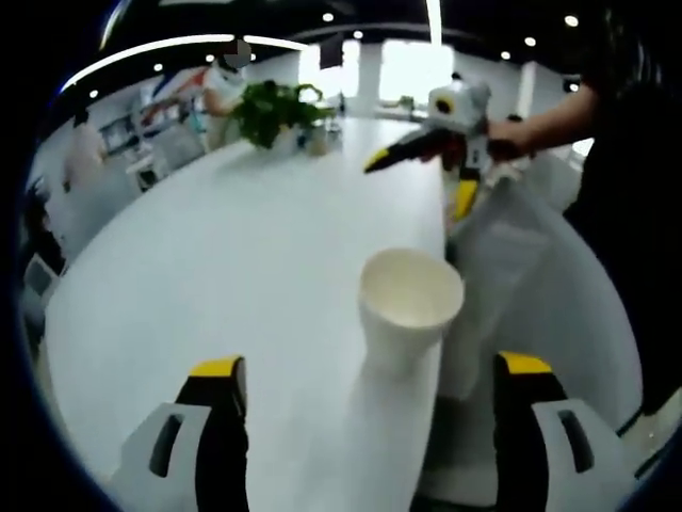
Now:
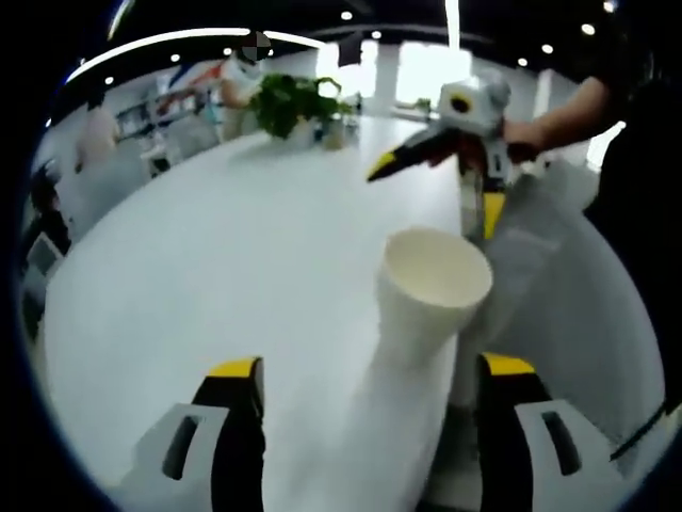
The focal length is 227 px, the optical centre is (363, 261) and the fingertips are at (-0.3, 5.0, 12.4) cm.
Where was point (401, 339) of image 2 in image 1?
[384, 354]
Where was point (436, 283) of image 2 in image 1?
[413, 303]
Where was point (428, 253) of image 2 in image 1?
[403, 273]
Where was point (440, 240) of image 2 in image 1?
[415, 262]
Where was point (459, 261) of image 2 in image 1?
[434, 281]
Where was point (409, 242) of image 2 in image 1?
[386, 265]
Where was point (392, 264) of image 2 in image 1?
[369, 289]
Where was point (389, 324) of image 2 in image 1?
[373, 342]
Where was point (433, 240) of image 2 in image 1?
[408, 262]
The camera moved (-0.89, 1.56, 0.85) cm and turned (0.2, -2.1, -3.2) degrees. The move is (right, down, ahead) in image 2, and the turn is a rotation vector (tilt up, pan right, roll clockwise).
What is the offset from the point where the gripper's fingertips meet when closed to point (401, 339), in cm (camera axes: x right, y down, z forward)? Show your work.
Match in image 1: (384, 354)
Lens distortion: too large to triangulate
Depth ≈ 15.4 cm
Right of the camera ≈ 2.7 cm
Down from the camera ≈ 5.5 cm
From the fingertips = (right, down, depth) - fingertips = (2.7, 5.5, 15.4) - (-0.3, 5.0, 12.4) = (3.0, 0.5, 3.0) cm
Would the fingertips close on that exact spot? no
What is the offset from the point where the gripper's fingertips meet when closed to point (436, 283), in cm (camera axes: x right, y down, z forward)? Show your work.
Match in image 1: (413, 303)
Lens distortion: small
With the camera's turn undone = (413, 303) rotated by (-0.2, 2.1, 3.2) degrees = (419, 307)
Disparity in y = 307 - 283 = 24 px
Pixels from centre = 307 - 261 = 46 px
Depth = (focal length * move down - pixels from centre * move ahead) / disparity = (227 * 1.56 - 46 * 0.85) / 24 = (354.12 - 39.1) / 24 = 315.02 / 24 = 13.1 cm
Right of the camera = (x - centre x) * depth / focal length = (436 - 363) * 13.1 / 227 = 4.2 cm
Down from the camera = (y - centre y) * depth / focal length = (283 - 261) * 13.1 / 227 = 1.3 cm
From the fingertips = (right, down, depth) - fingertips = (4.2, 1.3, 13.1) - (-0.3, 5.0, 12.4) = (4.5, -3.7, 0.7) cm
Would the fingertips close on that exact spot? no
